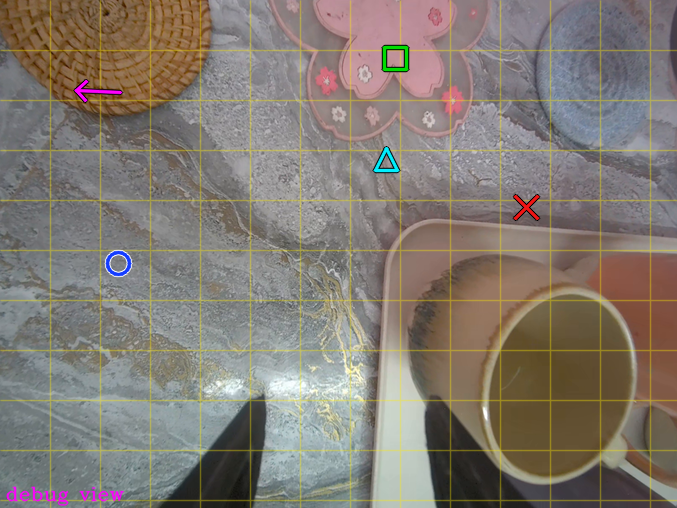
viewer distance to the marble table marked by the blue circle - 17.8 cm
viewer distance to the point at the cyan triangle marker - 20.0 cm
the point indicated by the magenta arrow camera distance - 16.3 cm
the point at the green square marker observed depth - 19.5 cm
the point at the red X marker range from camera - 22.0 cm
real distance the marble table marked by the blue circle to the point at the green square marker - 21.9 cm
